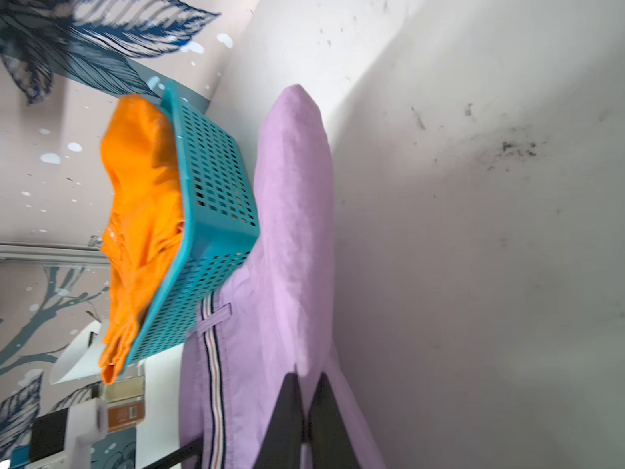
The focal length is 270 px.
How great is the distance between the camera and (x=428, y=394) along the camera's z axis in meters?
0.17

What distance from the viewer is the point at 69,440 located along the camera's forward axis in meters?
0.21

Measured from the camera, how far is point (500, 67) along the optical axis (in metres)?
0.16

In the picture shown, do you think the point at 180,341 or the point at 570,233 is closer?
the point at 570,233

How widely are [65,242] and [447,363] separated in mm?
989

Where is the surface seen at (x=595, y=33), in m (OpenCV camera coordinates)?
(0.135, -0.090, 0.133)

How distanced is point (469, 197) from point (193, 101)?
54.6cm

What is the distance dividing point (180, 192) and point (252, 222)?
87 millimetres

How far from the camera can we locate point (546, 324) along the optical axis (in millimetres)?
136

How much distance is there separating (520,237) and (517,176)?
0.100ft

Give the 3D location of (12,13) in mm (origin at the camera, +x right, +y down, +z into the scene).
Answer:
(-432, -296, 366)

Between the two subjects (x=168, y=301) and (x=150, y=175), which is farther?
(x=168, y=301)

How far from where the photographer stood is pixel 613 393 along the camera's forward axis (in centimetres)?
11.9

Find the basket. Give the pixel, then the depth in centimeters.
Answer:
(213, 201), 27.5 centimeters

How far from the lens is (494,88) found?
161 millimetres

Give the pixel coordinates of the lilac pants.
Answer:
[292,227]

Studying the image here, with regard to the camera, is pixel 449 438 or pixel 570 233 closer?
pixel 570 233

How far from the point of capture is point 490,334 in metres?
0.15

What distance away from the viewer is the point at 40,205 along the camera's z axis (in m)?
0.63
